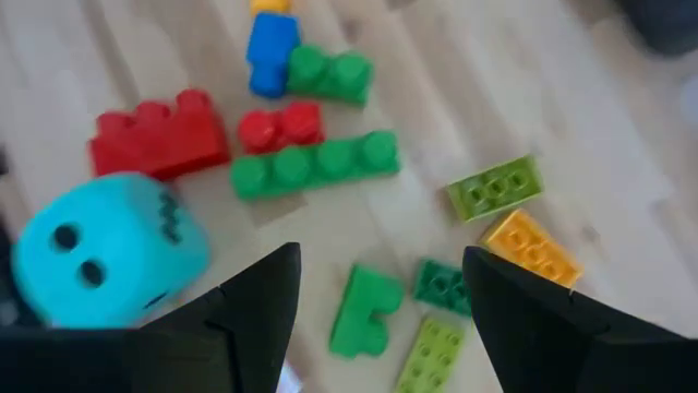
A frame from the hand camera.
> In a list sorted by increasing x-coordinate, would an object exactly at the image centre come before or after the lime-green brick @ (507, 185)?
Before.
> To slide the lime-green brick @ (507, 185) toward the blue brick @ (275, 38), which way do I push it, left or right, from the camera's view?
Left.
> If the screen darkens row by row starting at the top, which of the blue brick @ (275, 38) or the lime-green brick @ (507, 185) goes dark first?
The blue brick.
